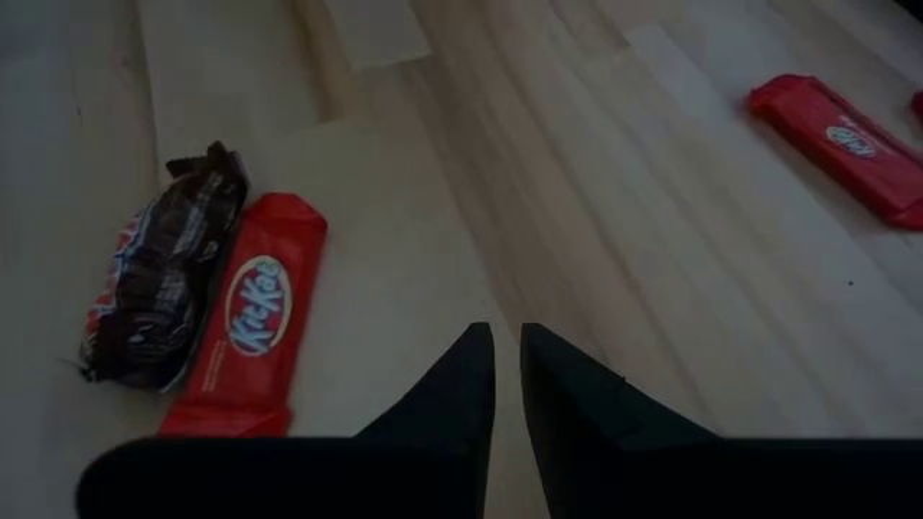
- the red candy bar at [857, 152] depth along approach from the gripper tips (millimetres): 104
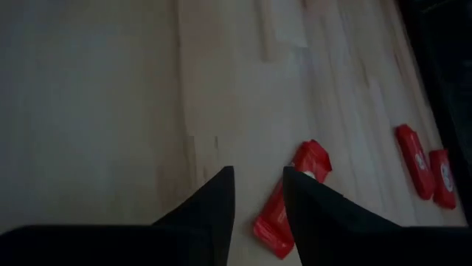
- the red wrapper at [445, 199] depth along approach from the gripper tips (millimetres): 151
